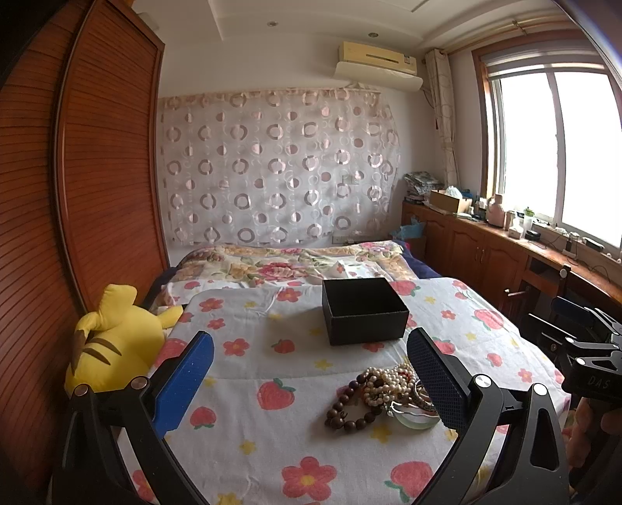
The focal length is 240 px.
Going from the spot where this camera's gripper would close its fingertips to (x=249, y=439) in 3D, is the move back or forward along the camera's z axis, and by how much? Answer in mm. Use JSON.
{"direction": "forward", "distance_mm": 79}

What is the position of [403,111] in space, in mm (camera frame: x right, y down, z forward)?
(945, -1562, 1942)

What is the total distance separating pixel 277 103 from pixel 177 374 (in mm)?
2265

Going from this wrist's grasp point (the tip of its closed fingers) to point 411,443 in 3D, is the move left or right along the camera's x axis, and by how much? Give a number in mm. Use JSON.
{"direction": "right", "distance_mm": 113}

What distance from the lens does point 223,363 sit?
322mm

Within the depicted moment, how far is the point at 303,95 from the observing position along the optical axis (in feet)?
5.821

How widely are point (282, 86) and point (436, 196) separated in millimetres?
1691

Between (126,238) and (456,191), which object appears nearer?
(126,238)

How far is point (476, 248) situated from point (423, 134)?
4.690 feet

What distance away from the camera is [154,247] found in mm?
1093

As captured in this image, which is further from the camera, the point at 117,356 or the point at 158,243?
the point at 158,243

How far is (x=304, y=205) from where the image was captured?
2.179 metres

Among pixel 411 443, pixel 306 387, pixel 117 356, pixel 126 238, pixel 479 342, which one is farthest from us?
pixel 126 238

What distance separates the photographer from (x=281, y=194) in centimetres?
210.3

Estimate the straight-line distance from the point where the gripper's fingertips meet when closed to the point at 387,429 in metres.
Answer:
0.202

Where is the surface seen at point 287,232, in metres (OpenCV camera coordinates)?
(-0.216, -0.302, 2.250)

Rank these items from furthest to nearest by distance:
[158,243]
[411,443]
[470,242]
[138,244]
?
1. [470,242]
2. [158,243]
3. [138,244]
4. [411,443]

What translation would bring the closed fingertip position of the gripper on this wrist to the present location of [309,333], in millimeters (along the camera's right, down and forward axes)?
(-2, 83, 268)

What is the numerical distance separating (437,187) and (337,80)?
1.414 meters

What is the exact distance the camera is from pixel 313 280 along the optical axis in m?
1.139

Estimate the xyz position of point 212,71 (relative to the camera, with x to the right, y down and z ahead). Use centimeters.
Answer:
(-90.7, -178.6, 153.5)

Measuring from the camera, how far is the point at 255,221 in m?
2.156

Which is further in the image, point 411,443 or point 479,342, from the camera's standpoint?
point 479,342

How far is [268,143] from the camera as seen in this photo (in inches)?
75.00

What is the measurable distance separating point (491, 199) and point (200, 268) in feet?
7.295

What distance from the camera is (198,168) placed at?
1872 mm

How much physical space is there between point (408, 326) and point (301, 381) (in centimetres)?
22.5
